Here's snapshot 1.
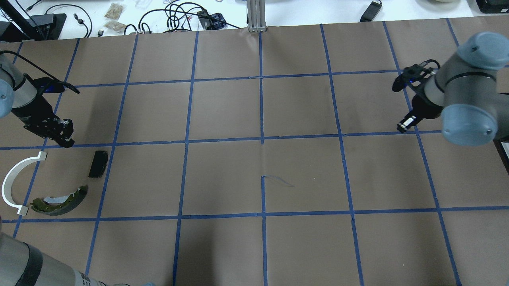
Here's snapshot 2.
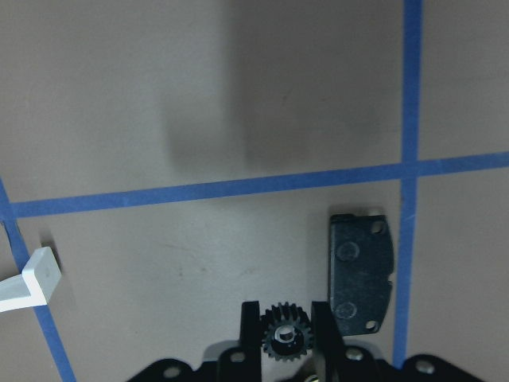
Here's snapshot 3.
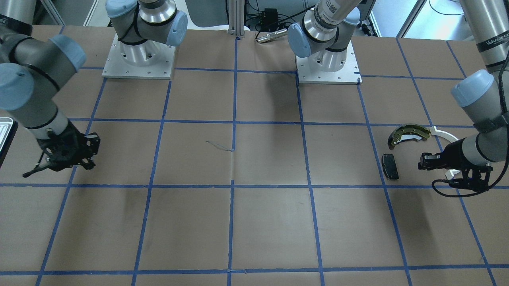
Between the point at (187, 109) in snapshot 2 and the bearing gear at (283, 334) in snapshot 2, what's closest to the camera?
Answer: bearing gear at (283, 334) in snapshot 2
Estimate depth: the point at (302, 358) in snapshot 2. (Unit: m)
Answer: 0.113
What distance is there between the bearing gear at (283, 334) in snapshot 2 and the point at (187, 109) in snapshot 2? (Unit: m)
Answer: 0.130
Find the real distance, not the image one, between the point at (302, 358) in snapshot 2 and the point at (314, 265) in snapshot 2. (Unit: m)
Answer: 0.133
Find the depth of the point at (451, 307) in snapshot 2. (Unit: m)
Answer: 0.263
